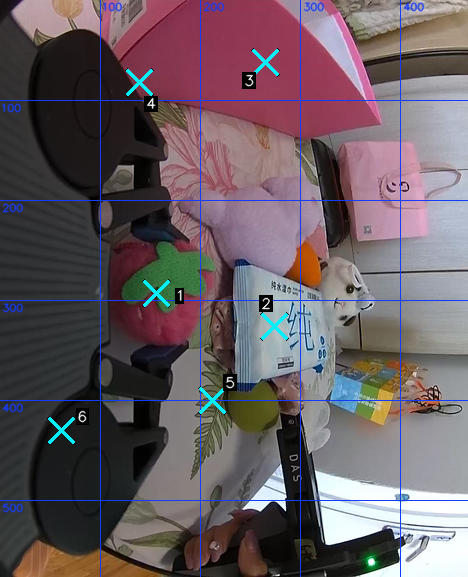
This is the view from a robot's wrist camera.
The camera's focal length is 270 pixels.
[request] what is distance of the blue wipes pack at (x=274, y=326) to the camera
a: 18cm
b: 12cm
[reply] a
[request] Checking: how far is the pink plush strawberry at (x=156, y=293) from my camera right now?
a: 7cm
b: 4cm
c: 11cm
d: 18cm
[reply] c
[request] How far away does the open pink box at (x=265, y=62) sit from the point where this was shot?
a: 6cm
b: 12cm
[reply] b
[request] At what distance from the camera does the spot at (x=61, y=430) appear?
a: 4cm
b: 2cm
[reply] a
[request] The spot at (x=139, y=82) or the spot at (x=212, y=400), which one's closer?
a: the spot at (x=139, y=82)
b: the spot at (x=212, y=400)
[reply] a
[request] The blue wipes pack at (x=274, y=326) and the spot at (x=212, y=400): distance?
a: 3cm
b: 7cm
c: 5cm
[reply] b
